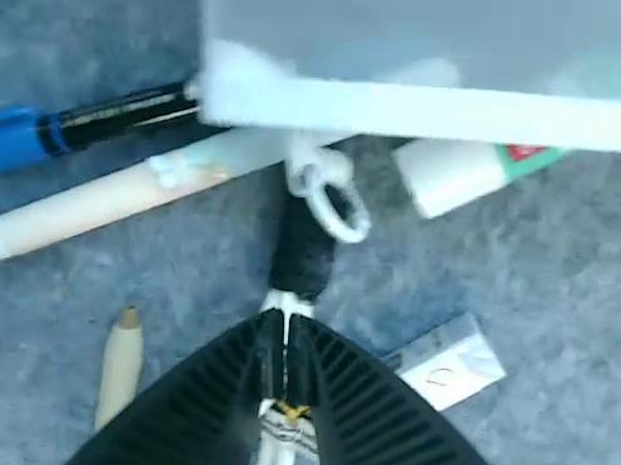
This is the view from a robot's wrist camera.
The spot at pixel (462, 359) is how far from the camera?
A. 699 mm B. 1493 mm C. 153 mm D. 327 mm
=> C
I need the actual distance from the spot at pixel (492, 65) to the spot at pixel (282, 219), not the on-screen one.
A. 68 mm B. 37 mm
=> A
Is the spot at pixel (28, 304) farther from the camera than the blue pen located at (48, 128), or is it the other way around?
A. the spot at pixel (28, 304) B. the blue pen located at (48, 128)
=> A
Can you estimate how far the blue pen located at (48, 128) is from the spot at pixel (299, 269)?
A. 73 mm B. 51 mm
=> A
